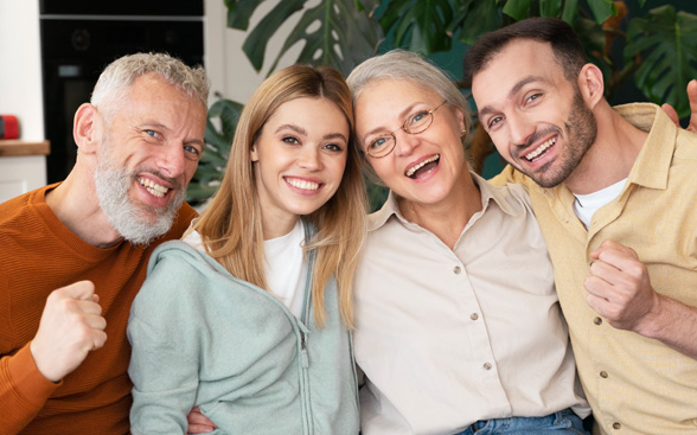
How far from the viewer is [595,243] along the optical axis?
1.82 metres

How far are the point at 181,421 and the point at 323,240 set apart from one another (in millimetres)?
420

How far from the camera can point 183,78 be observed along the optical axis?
1.79 meters

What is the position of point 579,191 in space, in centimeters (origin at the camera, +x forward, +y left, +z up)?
(190, -43, 5)

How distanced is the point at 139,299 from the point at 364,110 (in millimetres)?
548

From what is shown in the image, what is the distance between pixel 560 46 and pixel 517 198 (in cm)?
30

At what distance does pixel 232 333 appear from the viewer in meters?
1.71

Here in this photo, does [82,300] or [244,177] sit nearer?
[82,300]

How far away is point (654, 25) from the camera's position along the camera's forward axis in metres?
2.78

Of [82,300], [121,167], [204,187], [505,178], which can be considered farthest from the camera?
[204,187]

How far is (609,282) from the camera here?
1.61 metres

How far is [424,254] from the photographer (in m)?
1.86

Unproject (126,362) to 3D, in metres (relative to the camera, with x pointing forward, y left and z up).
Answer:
(1.74, 0.39, -0.26)

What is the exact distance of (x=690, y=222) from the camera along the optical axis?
1770 mm

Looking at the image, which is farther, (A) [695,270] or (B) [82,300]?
(A) [695,270]

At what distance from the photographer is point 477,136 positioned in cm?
266

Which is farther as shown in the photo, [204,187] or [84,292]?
[204,187]

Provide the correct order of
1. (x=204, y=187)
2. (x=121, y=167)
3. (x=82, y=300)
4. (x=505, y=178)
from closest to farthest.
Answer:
(x=82, y=300) < (x=121, y=167) < (x=505, y=178) < (x=204, y=187)

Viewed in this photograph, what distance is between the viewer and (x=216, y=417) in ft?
5.60

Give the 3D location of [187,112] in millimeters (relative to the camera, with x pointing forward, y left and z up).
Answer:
(1773, 287, 188)

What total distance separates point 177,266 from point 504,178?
2.49 feet

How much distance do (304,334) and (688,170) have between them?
740 millimetres

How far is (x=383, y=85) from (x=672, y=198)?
0.56 metres
